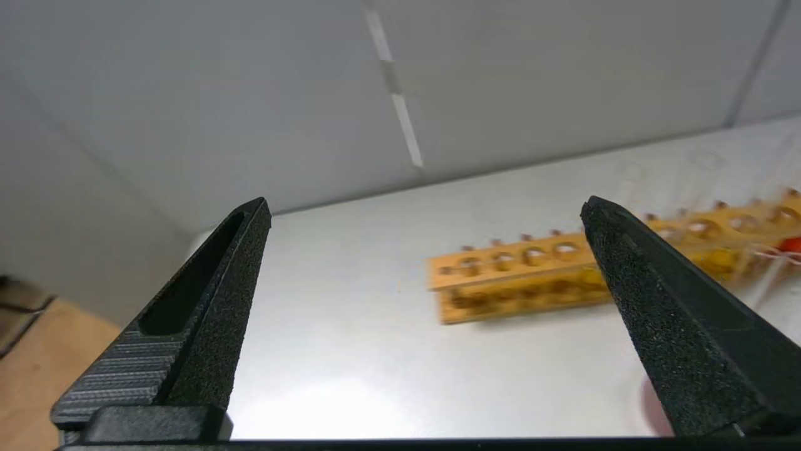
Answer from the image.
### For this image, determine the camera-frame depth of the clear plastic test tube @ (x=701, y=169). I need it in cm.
49.3 cm.

